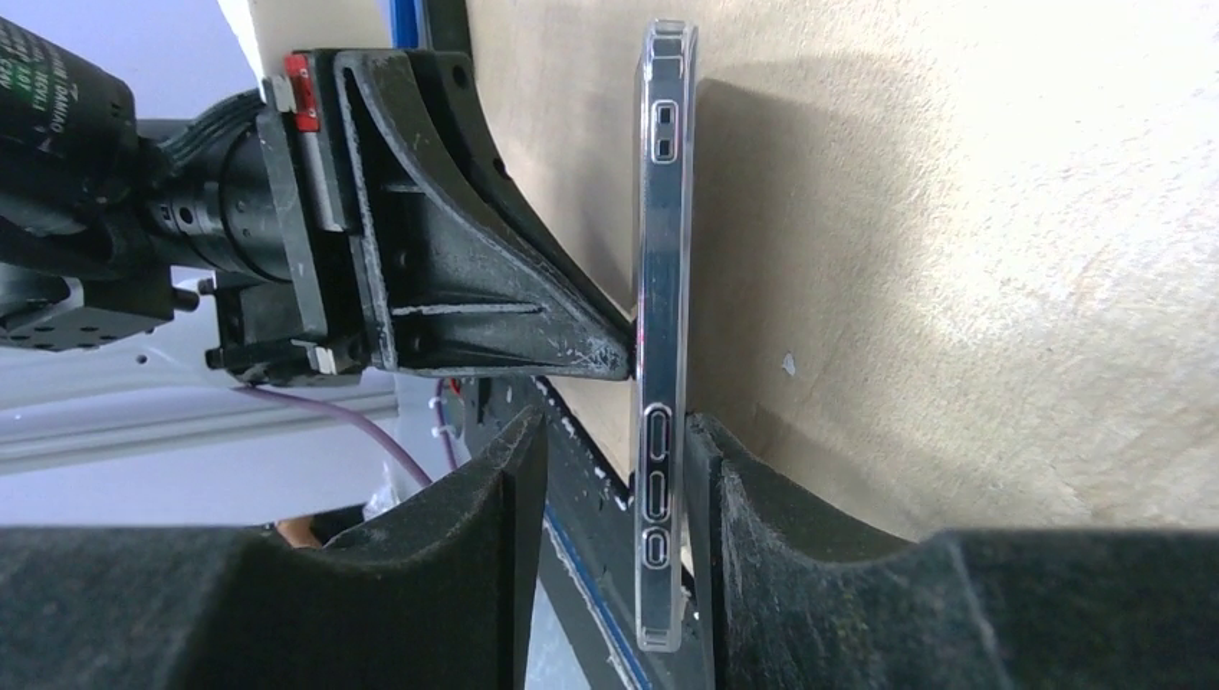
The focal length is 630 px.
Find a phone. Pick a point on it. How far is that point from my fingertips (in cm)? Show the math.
Where the fingertips would meet: at (614, 419), depth ≈ 15.0 cm
Phone: at (666, 61), depth ≈ 13.3 cm
Forward = object depth - fingertip depth = 13.3 - 15.0 = -1.7 cm
Right of the fingertips ≈ 1.1 cm
Down from the fingertips ≈ -7.8 cm
Straight-line distance = √(forward² + right² + down²) = √((-1.7)² + 1.1² + (-7.8)²) = 8.1 cm
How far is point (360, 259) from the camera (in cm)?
19.4
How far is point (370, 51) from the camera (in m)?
0.171
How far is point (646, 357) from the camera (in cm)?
14.1
